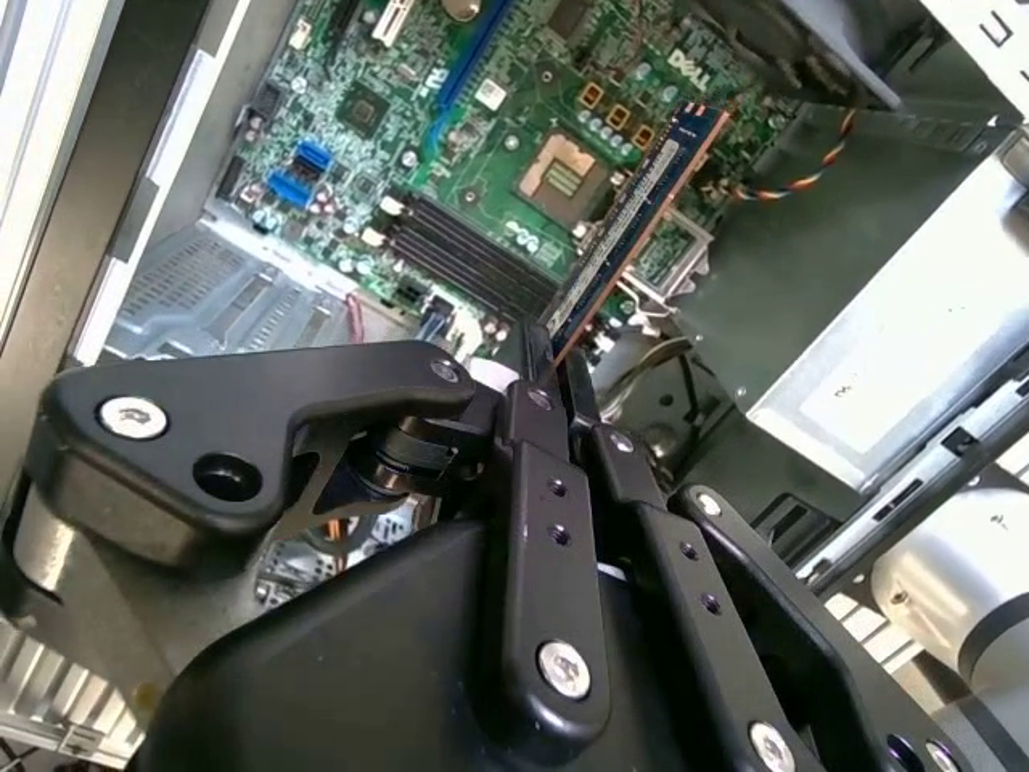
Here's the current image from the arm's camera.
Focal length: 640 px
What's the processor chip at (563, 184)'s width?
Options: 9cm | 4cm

4cm

